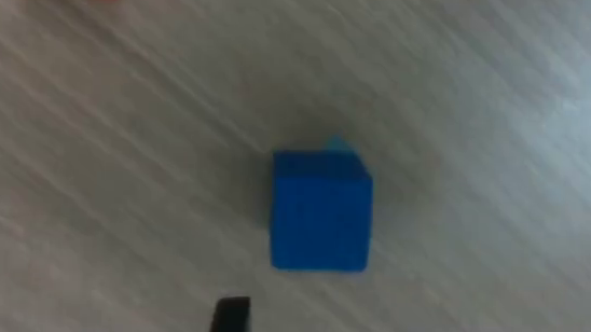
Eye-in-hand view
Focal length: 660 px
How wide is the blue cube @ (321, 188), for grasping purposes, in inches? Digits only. 1.0
